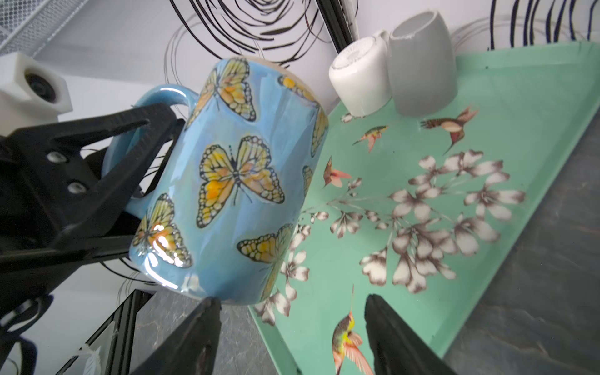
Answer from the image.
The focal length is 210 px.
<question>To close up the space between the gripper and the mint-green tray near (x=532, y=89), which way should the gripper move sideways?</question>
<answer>right</answer>
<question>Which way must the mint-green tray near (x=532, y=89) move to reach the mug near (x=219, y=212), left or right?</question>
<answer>left</answer>
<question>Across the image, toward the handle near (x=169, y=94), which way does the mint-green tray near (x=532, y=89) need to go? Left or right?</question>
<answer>left</answer>
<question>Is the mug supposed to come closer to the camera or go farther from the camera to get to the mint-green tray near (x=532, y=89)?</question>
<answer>farther</answer>
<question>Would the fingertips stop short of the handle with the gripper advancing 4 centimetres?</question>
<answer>yes</answer>
